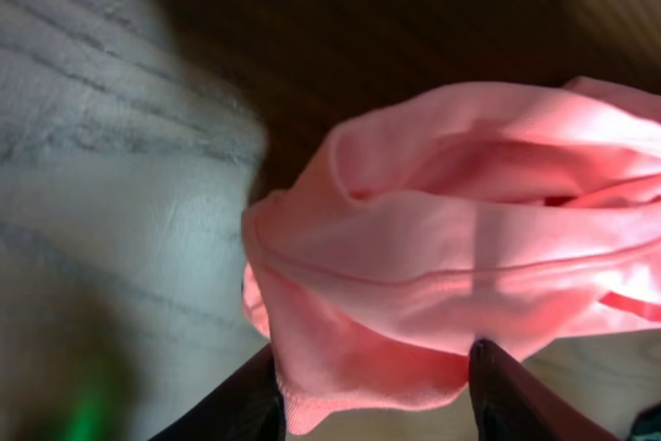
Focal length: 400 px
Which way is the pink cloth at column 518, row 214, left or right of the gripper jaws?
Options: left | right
right
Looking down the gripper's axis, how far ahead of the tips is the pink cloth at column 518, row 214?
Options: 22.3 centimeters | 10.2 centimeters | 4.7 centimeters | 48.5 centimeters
4.7 centimeters
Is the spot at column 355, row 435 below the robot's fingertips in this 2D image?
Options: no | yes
yes
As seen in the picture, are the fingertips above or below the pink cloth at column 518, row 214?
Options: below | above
below
